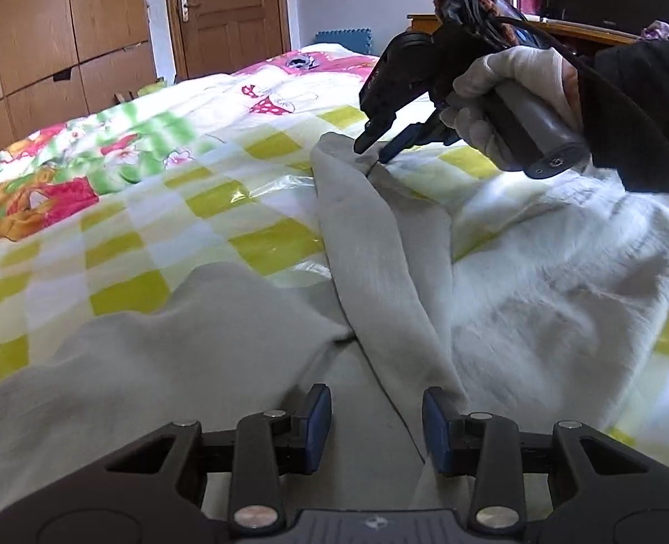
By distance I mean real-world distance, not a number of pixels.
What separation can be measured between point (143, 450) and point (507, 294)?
0.669ft

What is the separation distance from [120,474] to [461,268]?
0.710 ft

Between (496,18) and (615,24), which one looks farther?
(615,24)

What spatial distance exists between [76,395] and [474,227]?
0.895ft

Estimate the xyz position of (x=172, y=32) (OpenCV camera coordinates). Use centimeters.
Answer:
(-109.5, -157.8, 221.9)

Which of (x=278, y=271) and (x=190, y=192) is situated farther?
(x=190, y=192)

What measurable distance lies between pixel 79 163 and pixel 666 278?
0.749 meters

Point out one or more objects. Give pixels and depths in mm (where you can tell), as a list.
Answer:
- checked bed (163, 225): 344 mm
- grey pants (384, 270)

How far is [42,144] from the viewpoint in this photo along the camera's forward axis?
0.751 metres

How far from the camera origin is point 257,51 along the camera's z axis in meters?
2.665

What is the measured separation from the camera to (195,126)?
60.8 cm

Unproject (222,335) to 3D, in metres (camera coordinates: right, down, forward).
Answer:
(-0.057, 0.031, 0.201)

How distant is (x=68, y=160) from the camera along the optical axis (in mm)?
664

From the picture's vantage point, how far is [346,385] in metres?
0.171

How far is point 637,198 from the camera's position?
29.3 cm

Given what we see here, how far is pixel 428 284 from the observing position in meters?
0.220

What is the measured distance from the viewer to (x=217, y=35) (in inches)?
95.15

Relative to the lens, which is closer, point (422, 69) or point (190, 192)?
point (422, 69)
